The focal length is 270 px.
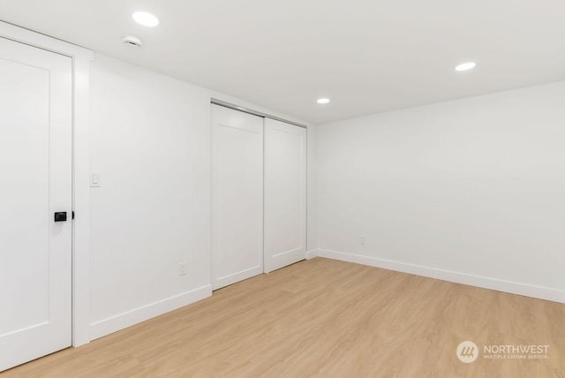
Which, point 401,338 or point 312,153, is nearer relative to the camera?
point 401,338

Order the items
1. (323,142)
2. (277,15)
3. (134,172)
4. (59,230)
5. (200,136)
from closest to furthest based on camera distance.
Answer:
(277,15) < (59,230) < (134,172) < (200,136) < (323,142)

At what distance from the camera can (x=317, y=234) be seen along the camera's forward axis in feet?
16.5

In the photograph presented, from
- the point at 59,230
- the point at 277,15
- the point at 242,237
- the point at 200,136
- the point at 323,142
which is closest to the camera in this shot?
the point at 277,15

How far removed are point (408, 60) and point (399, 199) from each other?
2192mm

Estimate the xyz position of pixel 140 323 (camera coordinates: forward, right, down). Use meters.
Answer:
(2.55, -1.32, 1.25)

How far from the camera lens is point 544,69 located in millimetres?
2656

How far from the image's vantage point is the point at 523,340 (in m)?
2.26

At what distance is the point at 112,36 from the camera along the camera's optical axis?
2.07 m

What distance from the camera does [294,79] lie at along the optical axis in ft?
9.41

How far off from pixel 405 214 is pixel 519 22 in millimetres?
2645

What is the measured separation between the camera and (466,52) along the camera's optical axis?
7.52 ft

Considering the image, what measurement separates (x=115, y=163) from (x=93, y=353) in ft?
4.98

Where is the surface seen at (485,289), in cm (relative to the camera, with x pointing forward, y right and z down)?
(337, 250, 123)

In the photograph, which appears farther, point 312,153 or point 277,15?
point 312,153

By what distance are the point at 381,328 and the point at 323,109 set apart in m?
2.92

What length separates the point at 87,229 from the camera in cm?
225

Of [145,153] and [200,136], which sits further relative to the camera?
[200,136]

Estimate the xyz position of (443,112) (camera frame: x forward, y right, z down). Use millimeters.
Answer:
(3691, 2172, -1030)

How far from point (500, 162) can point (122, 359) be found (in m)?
4.35

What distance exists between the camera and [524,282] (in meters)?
3.18

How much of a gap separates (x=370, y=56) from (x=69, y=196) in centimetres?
274

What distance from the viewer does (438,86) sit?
308 cm
